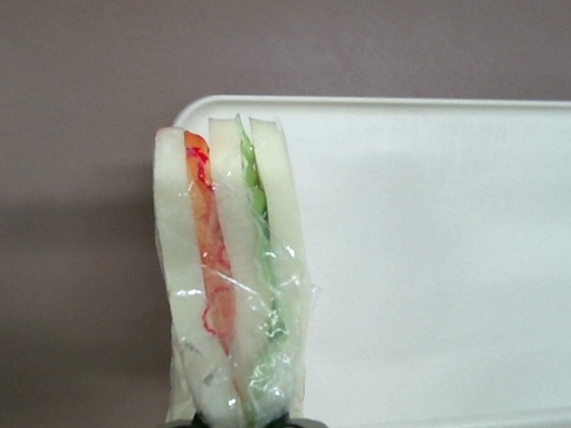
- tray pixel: (469, 264)
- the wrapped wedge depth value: 132 mm
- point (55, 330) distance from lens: 321 mm
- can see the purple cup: No
